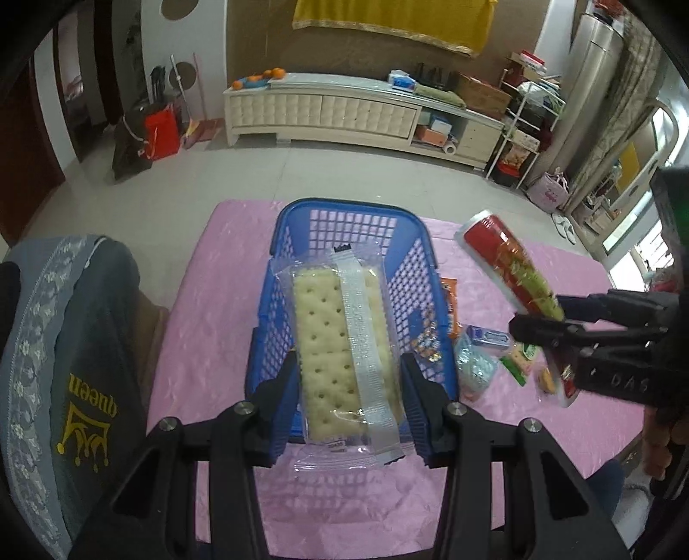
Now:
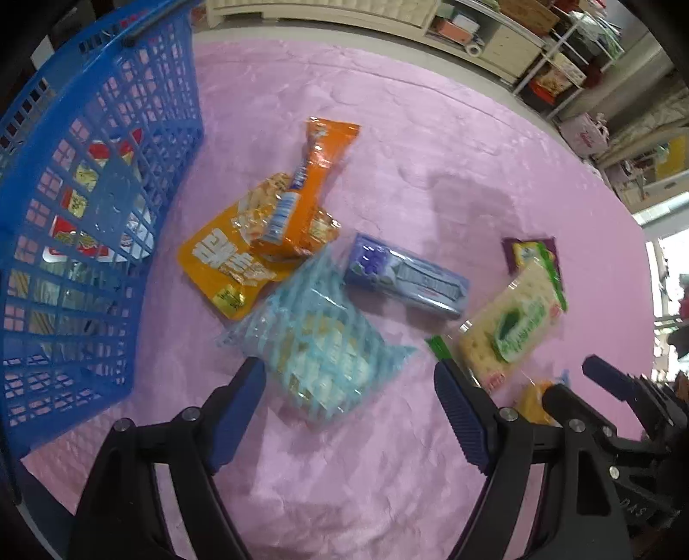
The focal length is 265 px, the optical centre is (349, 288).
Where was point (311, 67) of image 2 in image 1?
hidden
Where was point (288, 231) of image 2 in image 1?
[453, 327]
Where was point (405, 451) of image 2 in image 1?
[505, 403]
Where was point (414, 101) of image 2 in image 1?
[463, 252]
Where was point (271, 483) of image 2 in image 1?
hidden
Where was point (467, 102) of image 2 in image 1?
hidden
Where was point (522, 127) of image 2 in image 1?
hidden
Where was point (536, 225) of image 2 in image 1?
hidden
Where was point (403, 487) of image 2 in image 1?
[509, 420]
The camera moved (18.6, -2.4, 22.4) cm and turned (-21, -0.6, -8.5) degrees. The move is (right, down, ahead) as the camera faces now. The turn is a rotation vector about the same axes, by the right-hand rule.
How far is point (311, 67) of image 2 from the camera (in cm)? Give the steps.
Same point in image 1: hidden, so can't triangulate
Depth by eye ~ 18.8 cm
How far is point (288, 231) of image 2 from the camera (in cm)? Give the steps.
Same point in image 1: (453, 327)
Lens distortion: too large to triangulate
Depth by eye ~ 13.2 cm
